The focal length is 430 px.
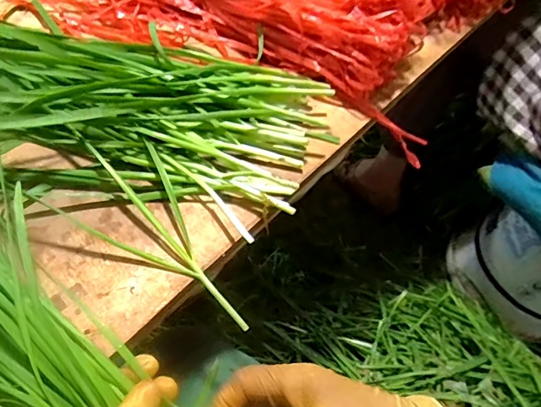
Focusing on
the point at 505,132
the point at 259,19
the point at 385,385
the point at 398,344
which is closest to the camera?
the point at 259,19

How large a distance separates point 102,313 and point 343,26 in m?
0.332

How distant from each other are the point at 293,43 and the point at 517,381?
0.550 meters

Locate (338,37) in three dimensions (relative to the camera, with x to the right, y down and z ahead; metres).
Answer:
(0.055, -0.147, 0.436)

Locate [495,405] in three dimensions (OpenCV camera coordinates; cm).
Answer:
(28.9, 27.2, 62.4)

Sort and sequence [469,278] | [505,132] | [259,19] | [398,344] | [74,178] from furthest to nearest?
[469,278]
[505,132]
[398,344]
[259,19]
[74,178]

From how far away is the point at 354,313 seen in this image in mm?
830

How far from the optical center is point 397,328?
2.520ft

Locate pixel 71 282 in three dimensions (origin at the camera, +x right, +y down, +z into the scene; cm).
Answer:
(-15.8, 6.2, 31.1)

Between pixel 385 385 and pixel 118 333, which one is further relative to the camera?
pixel 385 385

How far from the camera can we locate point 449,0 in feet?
1.807

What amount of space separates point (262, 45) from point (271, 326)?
469 mm

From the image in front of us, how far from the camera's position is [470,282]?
1.060m

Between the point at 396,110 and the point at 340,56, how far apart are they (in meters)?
0.715

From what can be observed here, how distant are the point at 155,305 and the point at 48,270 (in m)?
0.093

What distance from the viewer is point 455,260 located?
1.084 m

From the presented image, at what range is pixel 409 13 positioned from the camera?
1.457ft

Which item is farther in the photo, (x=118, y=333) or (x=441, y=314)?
(x=441, y=314)

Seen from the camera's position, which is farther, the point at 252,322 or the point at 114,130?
the point at 252,322

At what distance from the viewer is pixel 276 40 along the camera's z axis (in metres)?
0.461

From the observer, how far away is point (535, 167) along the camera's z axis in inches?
30.25

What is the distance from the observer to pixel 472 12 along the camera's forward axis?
0.570 meters

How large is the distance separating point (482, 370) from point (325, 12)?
0.533 metres
